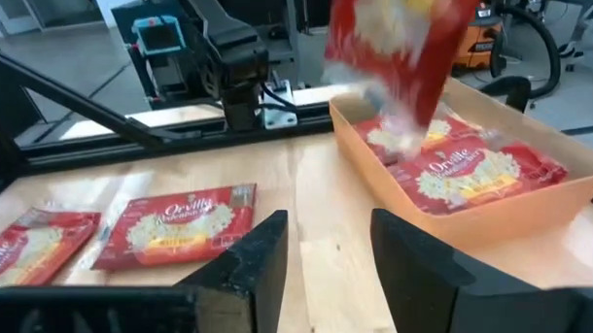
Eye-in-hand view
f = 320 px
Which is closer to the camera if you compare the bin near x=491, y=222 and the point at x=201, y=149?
The bin near x=491, y=222 is nearer the lens.
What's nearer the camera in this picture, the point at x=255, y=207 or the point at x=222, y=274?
The point at x=222, y=274 is the nearer one.
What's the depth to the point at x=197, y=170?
44.0 cm.
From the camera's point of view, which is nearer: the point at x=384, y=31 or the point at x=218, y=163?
It looks like the point at x=384, y=31 is nearer.
